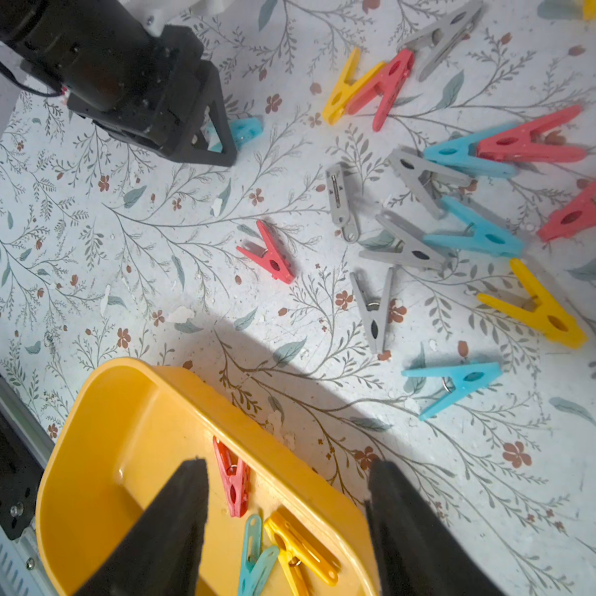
Right or left: which way to slide the gripper toward the storage box located at <62, 464>? left
How much more forward travel do the fingers need to be level with the storage box located at <62, 464>, in m? 0.113
